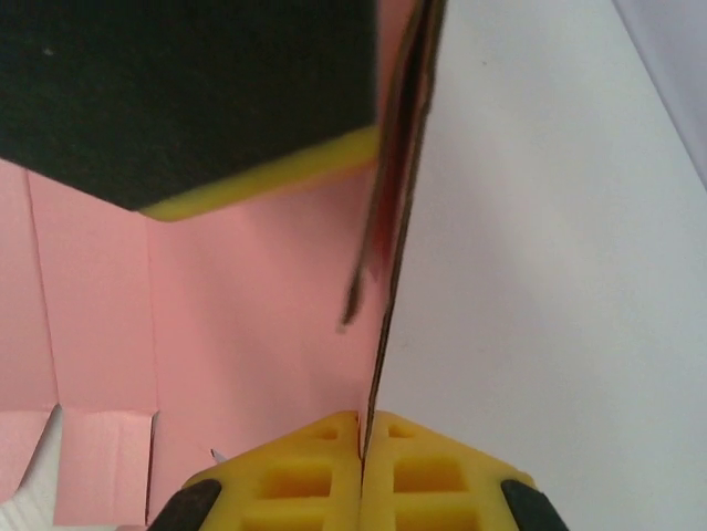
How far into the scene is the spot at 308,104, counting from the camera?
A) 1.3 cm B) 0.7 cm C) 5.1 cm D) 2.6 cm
C)
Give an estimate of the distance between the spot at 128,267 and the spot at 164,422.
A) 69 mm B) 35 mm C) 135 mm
A)
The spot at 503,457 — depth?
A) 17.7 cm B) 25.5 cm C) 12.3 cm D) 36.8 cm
B)
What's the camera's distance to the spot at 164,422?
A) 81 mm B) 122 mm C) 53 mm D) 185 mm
D)
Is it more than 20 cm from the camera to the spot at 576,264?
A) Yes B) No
A)
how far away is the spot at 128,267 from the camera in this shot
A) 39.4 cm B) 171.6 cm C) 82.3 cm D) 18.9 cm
D)
